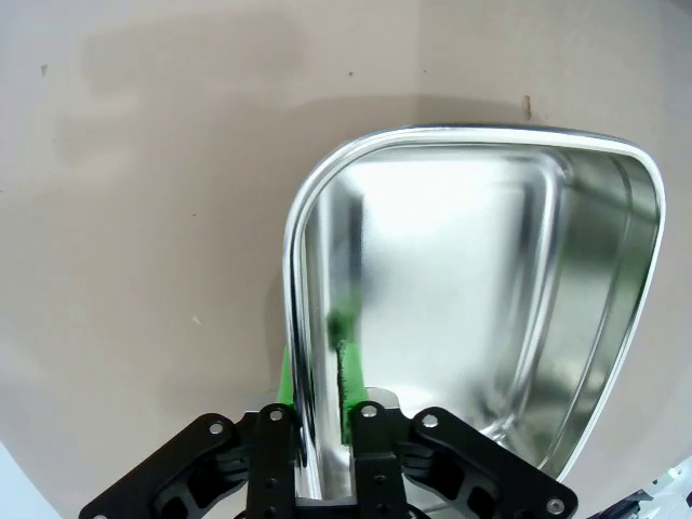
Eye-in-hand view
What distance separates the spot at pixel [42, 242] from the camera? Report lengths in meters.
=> 0.130 meters.
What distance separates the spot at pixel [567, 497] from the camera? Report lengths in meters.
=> 0.068 meters.
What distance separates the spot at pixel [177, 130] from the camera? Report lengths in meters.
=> 0.122 meters.
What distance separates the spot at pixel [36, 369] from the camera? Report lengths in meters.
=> 0.154 meters.
